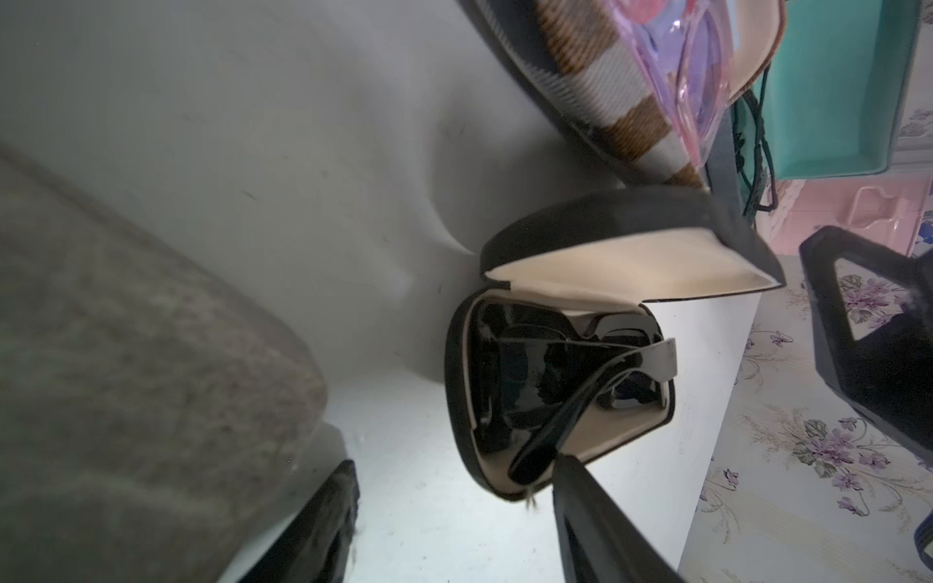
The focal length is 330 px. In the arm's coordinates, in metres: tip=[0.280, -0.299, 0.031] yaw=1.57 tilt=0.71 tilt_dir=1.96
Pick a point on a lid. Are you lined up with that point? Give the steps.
Lid: at (662, 229)
Where the gripper would land, going straight down: (462, 472)
Error right in the image ≈ 0.027 m
Error up in the image ≈ 0.066 m
Image right, in the arm's axes = (cos(yaw), sin(yaw)) = (cos(1.57), sin(1.57)) = (0.001, 1.000)
Image up, in the arm's axes = (-sin(yaw), cos(yaw)) = (-1.000, 0.001)
Move = error right × image right + error up × image up = 0.027 × (0.001, 1.000) + 0.066 × (-1.000, 0.001) = (-0.066, 0.027) m
Goal = tip + move = (0.280, -0.299) + (-0.066, 0.027) = (0.214, -0.272) m
Distance to move = √((-0.066)² + 0.027²) = 0.071 m
Lined up (within 0.02 m)? 0.071 ≥ 0.02, so no
